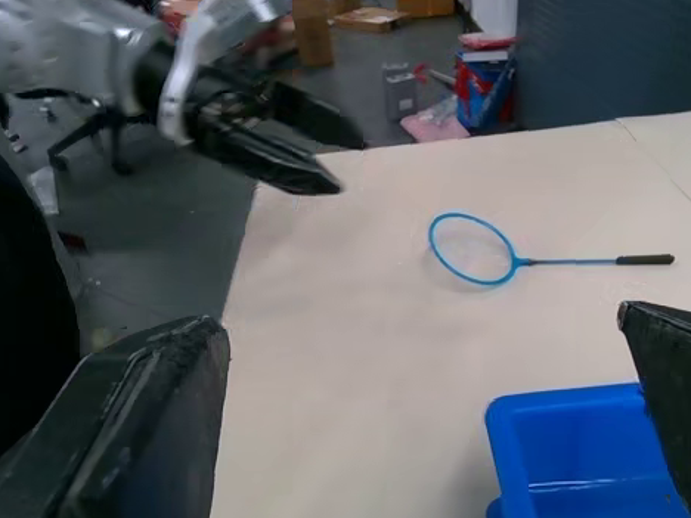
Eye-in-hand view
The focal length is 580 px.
In terms of distance to the camera, which is greater: the spot at (678, 174) or the spot at (211, 36)? Reply in plain English.
The spot at (678, 174), by depth.
distance from camera to the spot at (239, 98)? Reply in plain English.
The depth is 363mm.
How far from the camera would you say the spot at (386, 480) is? Reply in plain English.
Estimated at 307mm.
If I'm looking through this camera, how far away is the spot at (81, 83)? Reply in plain English.
Its depth is about 371mm.
